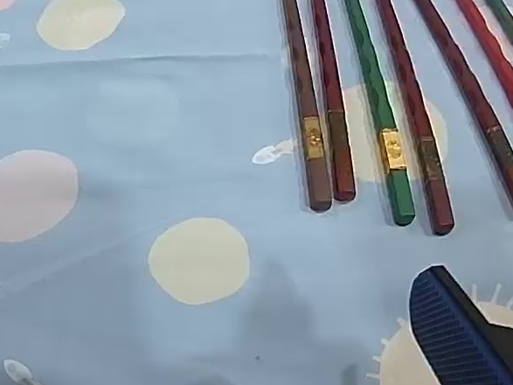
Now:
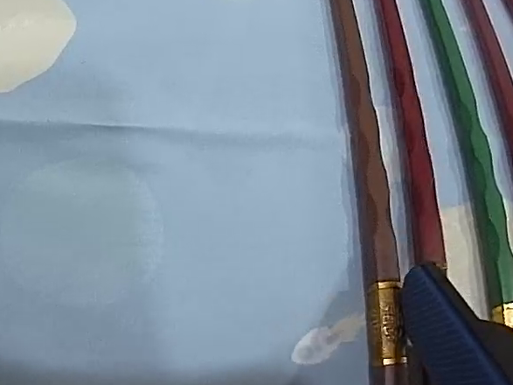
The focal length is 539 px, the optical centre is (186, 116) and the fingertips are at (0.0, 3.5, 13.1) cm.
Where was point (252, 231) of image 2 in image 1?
[231, 101]
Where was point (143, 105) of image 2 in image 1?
[168, 46]
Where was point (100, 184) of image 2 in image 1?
[144, 86]
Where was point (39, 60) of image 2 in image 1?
[105, 30]
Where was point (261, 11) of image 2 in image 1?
out of view
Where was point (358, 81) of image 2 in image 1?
[295, 25]
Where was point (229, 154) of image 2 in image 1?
[218, 66]
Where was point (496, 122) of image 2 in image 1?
[385, 40]
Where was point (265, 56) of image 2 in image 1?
[238, 17]
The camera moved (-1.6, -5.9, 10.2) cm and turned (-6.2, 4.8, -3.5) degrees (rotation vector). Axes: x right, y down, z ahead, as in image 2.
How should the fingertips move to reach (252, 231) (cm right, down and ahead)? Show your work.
Match in image 1: (231, 101)
Lens distortion: small
Corrected for the turn = (231, 101) rotated by (6.2, -4.8, 3.5) degrees = (189, 44)
Parallax in y = 44 - 231 = -187 px
Pixels from centre = 44 - 116 = -72 px
Depth = (focal length * move down - pixels from centre * move ahead) / parallax = (539 * (-5.9) - (-72) * 10.2) / (-187) = (-3180.1 - (-734.4)) / (-187) = -2445.7 / (-187) = 13.1 cm
Right of the camera = (x - centre x) * depth / focal length = (252 - 186) * 13.1 / 539 = 1.6 cm
Down from the camera = (y - centre y) * depth / focal length = (231 - 116) * 13.1 / 539 = 2.8 cm
Offset = (right, down, depth) - fingertips = (1.6, 2.8, 13.1) - (0.0, 3.5, 13.1) = (1.6, -0.7, 0.0) cm
Between the fingers? yes
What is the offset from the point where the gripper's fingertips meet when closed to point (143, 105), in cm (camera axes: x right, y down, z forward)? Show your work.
Match in image 1: (168, 46)
Lens distortion: small
Corrected for the turn = (168, 46) rotated by (6.2, -4.8, 3.5) degrees = (128, -17)
Parallax in y = -17 - 105 = -122 px
Pixels from centre = -17 - 116 = -133 px
Depth = (focal length * move down - pixels from centre * move ahead) / parallax = (539 * (-5.9) - (-133) * 10.2) / (-122) = (-3180.1 - (-1356.6)) / (-122) = -1823.5 / (-122) = 14.9 cm
Right of the camera = (x - centre x) * depth / focal length = (143 - 186) * 14.9 / 539 = -1.2 cm
Down from the camera = (y - centre y) * depth / focal length = (105 - 116) * 14.9 / 539 = -0.3 cm
Offset = (right, down, depth) - fingertips = (-1.2, -0.3, 14.9) - (0.0, 3.5, 13.1) = (-1.2, -3.8, 1.8) cm
Between the fingers? no
